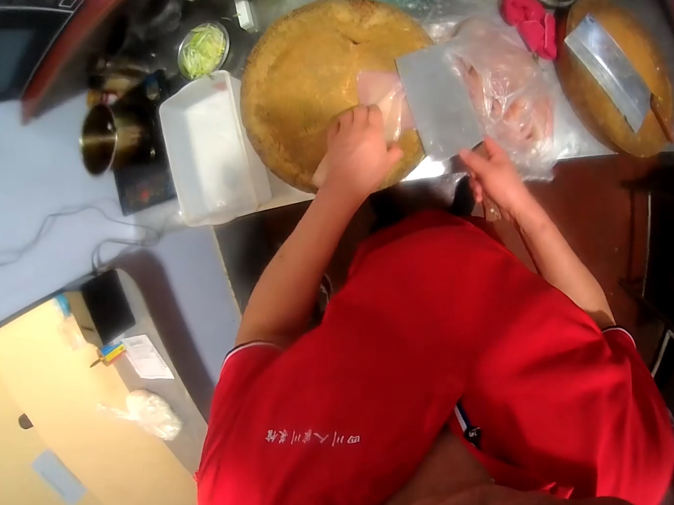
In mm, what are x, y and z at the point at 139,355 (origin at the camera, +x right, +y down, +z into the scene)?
(-570, 306, 706)

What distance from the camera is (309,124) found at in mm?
513

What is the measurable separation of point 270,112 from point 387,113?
0.223m

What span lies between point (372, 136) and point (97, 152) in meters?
0.696

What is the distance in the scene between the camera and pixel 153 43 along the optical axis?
1.950ft

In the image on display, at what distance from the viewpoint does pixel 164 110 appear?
60.5 centimetres

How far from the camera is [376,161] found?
16.25 inches

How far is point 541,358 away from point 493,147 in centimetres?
33.9

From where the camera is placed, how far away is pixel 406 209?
1.387 meters

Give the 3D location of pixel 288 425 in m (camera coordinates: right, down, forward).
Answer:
(-0.037, 0.140, 0.211)

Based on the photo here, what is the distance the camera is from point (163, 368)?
26.71 inches

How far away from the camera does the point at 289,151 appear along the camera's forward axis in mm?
527

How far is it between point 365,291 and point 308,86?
1.305ft

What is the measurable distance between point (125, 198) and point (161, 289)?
30.8cm

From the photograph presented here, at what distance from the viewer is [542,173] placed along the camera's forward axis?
40.6 centimetres

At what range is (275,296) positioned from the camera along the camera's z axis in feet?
1.251

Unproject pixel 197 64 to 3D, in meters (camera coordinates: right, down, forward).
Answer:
(-0.343, -0.472, 0.584)

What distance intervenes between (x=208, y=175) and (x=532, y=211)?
71.2 cm
